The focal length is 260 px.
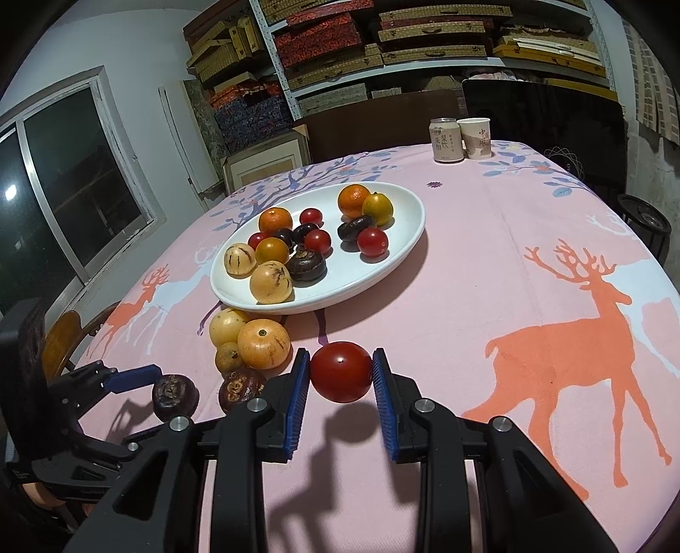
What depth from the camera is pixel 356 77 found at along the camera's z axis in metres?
1.027

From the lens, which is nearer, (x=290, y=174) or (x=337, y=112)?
(x=290, y=174)

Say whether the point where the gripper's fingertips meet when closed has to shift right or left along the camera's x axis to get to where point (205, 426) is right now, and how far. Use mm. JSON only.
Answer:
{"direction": "left", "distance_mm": 45}

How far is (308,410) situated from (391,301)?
0.112 metres

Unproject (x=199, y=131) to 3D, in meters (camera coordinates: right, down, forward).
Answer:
(-0.954, -1.062, 1.327)

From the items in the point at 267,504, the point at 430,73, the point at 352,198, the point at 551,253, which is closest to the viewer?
the point at 267,504

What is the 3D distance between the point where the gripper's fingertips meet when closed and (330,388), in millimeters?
20

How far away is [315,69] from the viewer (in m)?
1.020

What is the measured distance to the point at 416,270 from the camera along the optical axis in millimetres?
242

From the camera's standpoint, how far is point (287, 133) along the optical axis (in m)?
1.292

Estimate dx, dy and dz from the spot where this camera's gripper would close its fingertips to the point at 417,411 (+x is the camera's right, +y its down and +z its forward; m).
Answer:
(0.022, 0.001, -0.057)

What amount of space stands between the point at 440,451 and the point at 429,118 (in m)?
1.408

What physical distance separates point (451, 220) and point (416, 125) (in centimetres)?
112.7

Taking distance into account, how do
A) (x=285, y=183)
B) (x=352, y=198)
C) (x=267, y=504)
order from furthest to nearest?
(x=285, y=183), (x=352, y=198), (x=267, y=504)

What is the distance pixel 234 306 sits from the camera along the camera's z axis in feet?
0.717

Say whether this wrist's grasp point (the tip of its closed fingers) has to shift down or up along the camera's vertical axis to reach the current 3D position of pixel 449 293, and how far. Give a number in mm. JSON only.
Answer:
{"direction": "up", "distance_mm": 33}

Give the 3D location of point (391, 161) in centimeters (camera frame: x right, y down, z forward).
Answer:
(11.1, -29.2, 53.5)

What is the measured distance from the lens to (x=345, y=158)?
642mm

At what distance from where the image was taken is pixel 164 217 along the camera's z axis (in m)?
1.240

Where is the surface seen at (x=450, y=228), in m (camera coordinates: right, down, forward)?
(0.126, -0.072, 0.280)

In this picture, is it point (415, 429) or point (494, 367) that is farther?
point (494, 367)

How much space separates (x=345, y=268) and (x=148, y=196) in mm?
1517

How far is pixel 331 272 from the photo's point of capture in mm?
265

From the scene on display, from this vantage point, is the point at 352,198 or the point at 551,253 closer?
the point at 551,253

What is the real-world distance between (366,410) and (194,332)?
0.715 feet

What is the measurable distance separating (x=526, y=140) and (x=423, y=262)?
4.070 feet

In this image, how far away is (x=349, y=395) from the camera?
4.49 inches
